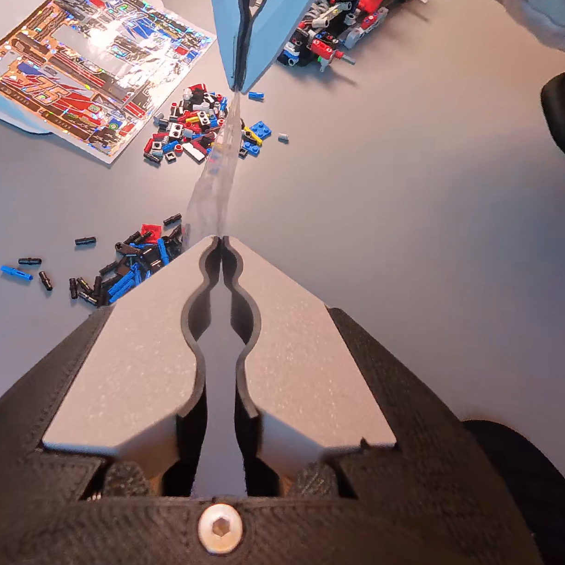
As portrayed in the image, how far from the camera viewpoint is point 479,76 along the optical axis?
0.46 metres

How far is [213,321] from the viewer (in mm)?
289

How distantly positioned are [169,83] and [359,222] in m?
0.23

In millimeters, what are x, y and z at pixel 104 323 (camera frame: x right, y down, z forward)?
(-44, 10, 85)

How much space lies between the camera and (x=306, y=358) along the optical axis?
0.08 m

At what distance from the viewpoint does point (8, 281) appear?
25.9cm

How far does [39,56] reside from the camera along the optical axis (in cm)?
32.2

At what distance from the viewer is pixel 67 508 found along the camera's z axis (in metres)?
0.05

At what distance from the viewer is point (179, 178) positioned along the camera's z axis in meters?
0.33

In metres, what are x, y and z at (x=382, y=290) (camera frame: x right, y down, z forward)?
(0.080, 0.006, 0.334)

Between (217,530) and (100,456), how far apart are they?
2.3 centimetres

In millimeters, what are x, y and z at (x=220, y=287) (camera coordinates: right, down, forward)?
(-53, 4, 299)

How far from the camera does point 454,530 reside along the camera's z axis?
0.06 m

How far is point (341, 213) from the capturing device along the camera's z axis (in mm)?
352

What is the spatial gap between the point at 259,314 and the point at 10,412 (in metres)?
0.06
